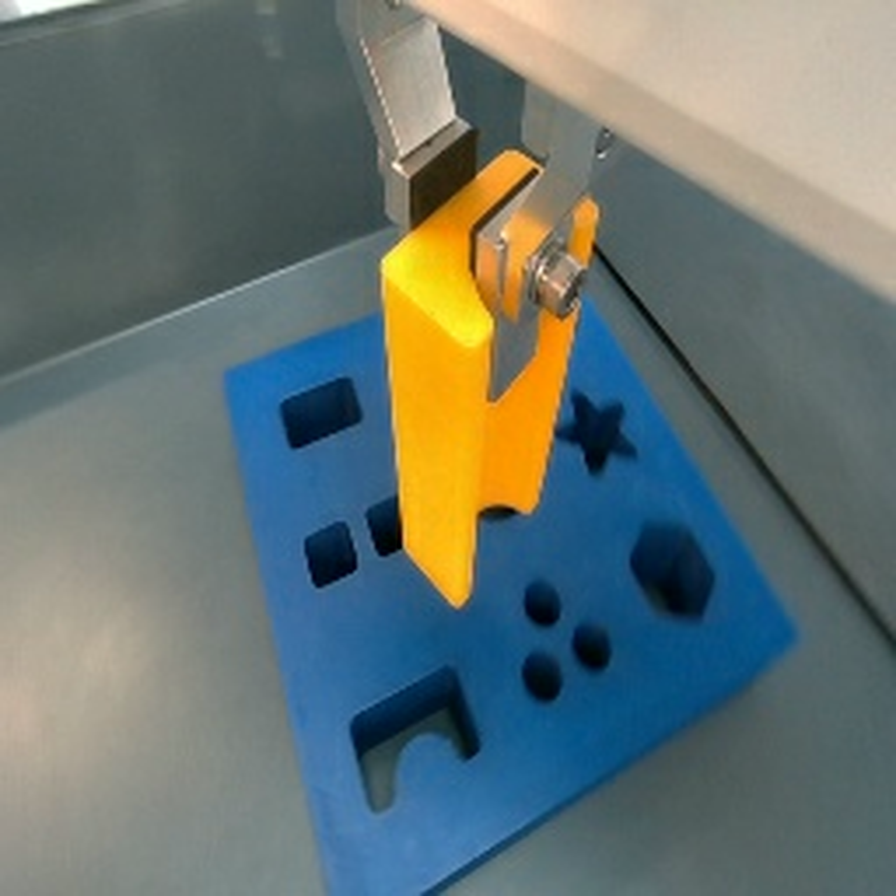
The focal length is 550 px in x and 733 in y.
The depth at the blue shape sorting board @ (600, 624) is 0.258 metres.
